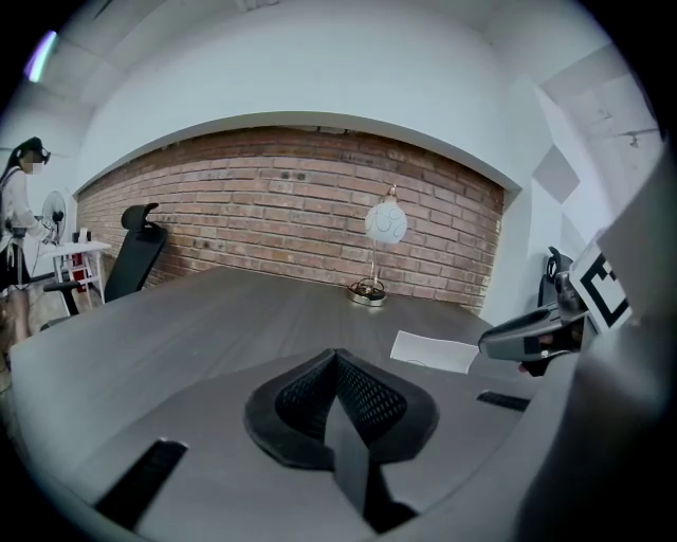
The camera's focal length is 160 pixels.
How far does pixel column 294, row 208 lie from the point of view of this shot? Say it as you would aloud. Six hundred thirty-nine millimetres
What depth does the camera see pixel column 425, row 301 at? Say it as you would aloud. Six hundred sixty-seven millimetres
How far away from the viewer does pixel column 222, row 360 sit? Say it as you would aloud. One hundred ninety-nine millimetres
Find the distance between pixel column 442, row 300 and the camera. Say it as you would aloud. Seven hundred five millimetres
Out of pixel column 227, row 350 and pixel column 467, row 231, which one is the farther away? Pixel column 467, row 231
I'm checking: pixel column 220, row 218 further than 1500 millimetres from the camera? No
